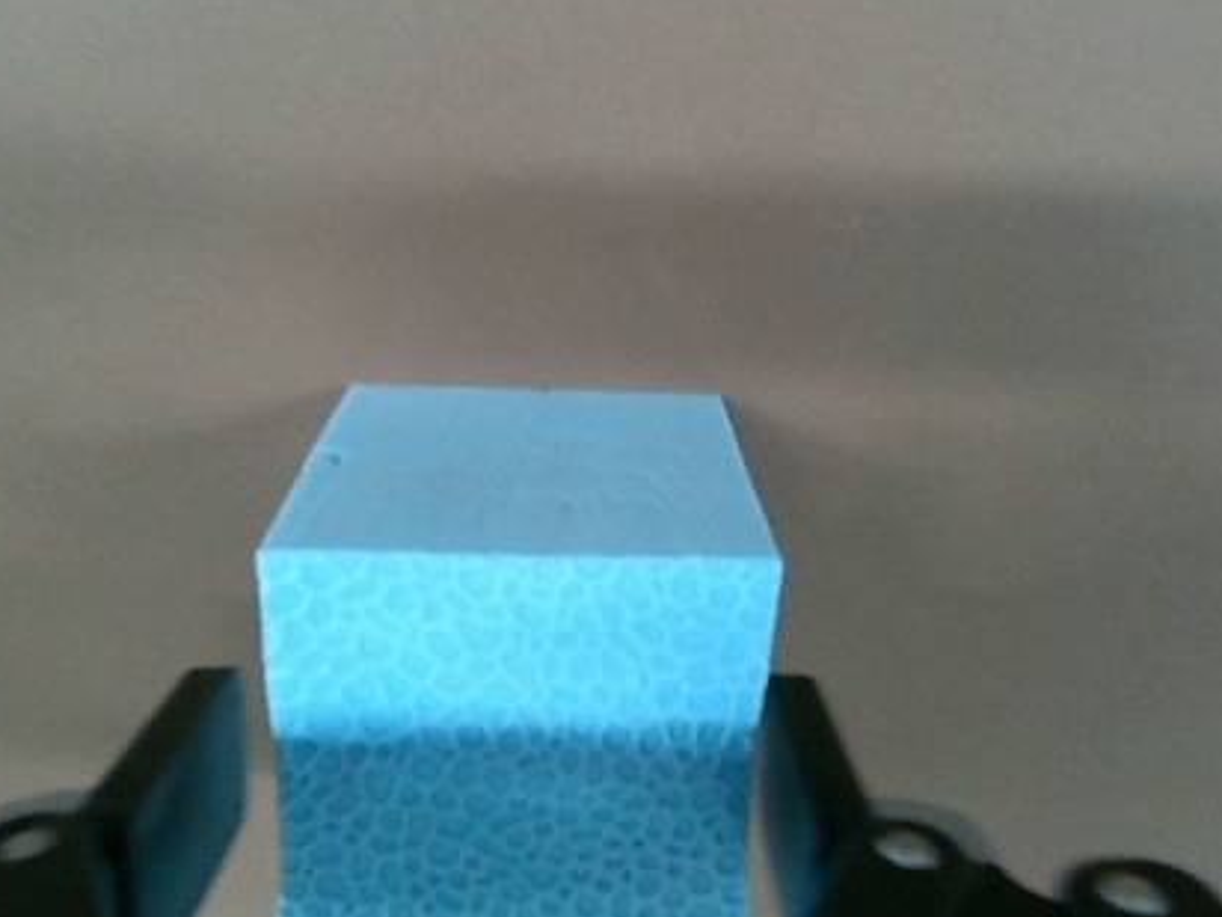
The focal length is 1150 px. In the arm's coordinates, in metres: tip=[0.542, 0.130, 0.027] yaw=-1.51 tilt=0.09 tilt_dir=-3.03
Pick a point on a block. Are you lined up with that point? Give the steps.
Block: pixel (517, 731)
Spot straight below the gripper: (510, 722)
Gap right in the image: about 0.003 m
Gap up in the image: about 0.014 m
Image right, in the arm's axes = (cos(yaw), sin(yaw)) = (cos(-1.51), sin(-1.51)) = (0.061, -0.998)
Image up, in the arm's axes = (-sin(yaw), cos(yaw)) = (0.998, 0.061)
Move = gap right * image right + gap up * image up = 0.003 * (0.061, -0.998) + 0.014 * (0.998, 0.061) = (0.014, -0.002) m
Goal = tip + move = (0.542, 0.130) + (0.014, -0.002) = (0.556, 0.128) m
Length of the move = sqrt(0.014^2 + (-0.002)^2) = 0.014 m
Lined up (within 0.02 m)? 0.014 < 0.02, so yes
